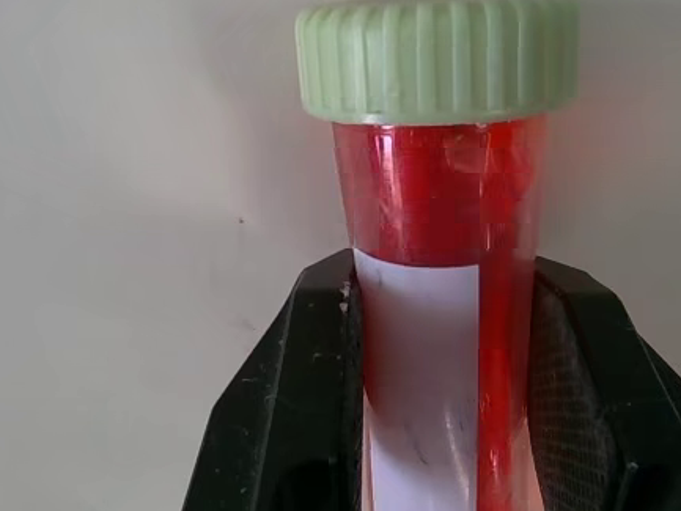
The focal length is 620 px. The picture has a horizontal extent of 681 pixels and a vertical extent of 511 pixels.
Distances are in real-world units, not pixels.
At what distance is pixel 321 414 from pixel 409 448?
0.098 feet

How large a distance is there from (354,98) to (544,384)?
1.84 inches

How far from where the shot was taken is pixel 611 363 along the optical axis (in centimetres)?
6.8

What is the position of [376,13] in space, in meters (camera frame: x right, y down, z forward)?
(0.004, -0.028, 0.070)

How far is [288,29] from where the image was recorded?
8.6cm

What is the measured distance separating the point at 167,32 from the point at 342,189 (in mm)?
34

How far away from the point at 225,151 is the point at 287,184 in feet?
0.034

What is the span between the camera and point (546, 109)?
7.3cm

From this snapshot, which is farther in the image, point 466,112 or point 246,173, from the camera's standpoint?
point 246,173

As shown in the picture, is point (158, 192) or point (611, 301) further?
point (158, 192)

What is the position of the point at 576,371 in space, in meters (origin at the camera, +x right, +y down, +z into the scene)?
(0.027, 0.013, 0.071)

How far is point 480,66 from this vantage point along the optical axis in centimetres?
6.9

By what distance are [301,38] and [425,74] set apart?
0.020 m

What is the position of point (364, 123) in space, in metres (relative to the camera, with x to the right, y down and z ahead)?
(0.003, -0.016, 0.075)

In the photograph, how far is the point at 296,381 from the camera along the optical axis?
0.226ft

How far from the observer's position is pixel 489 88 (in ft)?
0.229

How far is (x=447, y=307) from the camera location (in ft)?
0.262

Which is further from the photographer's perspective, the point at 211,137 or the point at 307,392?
the point at 211,137

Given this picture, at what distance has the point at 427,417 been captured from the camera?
0.087 metres

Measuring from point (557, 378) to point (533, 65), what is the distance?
0.039 meters

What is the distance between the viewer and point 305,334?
0.075 metres
